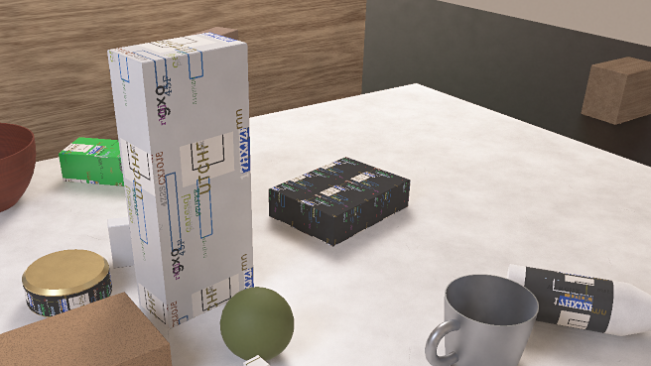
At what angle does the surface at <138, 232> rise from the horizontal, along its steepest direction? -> 90 degrees.
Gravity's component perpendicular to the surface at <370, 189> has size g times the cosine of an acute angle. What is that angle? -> 0 degrees.
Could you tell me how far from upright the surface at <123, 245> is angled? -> 0 degrees.
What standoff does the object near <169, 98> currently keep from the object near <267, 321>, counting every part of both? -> 2 inches.
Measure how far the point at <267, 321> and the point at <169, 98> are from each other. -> 8 inches.
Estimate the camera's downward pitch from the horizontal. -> 25 degrees.
